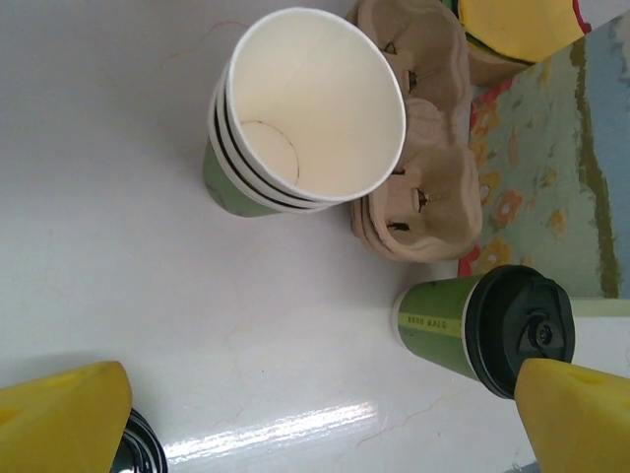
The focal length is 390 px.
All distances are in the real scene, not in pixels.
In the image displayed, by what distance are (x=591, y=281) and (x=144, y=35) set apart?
38.0 centimetres

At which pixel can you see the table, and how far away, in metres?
[119,247], 0.258 metres

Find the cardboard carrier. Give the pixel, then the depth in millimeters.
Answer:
[423, 168], 335 millimeters

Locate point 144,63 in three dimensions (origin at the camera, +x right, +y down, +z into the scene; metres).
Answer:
(-0.123, -0.124, 0.276)

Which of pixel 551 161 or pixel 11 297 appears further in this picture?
pixel 551 161

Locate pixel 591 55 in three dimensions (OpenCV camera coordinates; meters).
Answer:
(0.202, -0.132, 0.281)

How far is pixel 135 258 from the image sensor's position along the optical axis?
0.856 ft

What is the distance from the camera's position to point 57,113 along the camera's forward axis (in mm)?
250

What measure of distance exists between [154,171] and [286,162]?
0.308ft

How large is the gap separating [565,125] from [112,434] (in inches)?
13.41

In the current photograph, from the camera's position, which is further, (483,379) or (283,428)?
(283,428)

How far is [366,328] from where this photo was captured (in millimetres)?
332

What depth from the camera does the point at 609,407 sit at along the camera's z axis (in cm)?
6.6

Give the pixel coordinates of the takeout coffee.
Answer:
[492, 326]

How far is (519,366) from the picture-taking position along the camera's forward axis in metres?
0.236

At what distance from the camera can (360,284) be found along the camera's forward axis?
1.094 feet

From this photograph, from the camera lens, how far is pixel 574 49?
296mm

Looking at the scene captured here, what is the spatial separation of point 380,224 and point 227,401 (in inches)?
6.57

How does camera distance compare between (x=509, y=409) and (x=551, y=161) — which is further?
(x=509, y=409)

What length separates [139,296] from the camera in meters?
0.260
